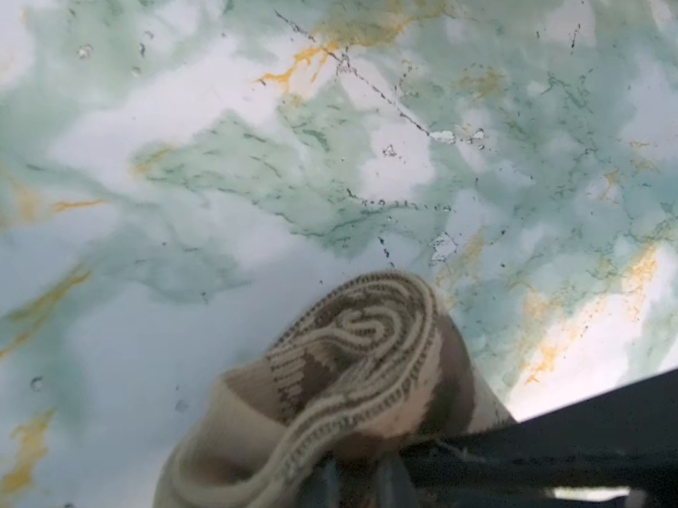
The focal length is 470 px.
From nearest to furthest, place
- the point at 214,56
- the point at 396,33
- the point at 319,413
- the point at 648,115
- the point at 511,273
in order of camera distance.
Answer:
the point at 319,413
the point at 214,56
the point at 396,33
the point at 511,273
the point at 648,115

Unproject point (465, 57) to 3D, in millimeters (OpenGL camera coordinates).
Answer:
(45, 66, -159)

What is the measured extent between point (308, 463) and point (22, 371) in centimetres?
6.3

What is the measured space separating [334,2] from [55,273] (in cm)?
9.8

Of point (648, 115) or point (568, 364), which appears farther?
point (648, 115)

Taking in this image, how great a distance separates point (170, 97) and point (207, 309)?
5.0 cm

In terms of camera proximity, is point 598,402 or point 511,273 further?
point 511,273

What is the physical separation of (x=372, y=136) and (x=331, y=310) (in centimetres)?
5.2

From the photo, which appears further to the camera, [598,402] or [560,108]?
[560,108]

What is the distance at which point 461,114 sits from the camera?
0.16m

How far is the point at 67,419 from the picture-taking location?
0.11 meters

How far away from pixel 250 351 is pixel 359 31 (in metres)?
0.09

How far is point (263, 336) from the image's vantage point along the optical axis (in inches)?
5.05

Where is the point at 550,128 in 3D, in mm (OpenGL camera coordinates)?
(86, 48, -185)

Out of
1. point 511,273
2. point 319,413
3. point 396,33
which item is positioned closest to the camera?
point 319,413

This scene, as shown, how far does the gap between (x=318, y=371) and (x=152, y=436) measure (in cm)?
4.2

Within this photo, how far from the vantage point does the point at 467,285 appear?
166 mm

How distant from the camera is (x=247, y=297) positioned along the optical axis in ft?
0.41

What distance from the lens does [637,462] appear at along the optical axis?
3.49 inches

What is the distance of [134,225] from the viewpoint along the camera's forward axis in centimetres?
11.0

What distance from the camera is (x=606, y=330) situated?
0.21 meters

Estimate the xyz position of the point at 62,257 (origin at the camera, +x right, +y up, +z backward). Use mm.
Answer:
(-59, 0, -103)

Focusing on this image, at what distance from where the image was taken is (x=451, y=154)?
15.9 centimetres
